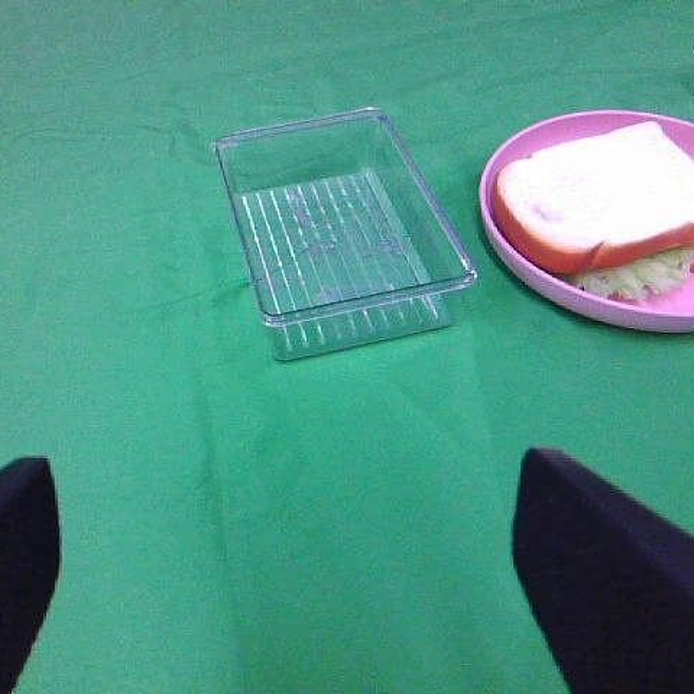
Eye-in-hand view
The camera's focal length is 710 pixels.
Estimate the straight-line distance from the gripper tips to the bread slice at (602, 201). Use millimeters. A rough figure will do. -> about 405 mm
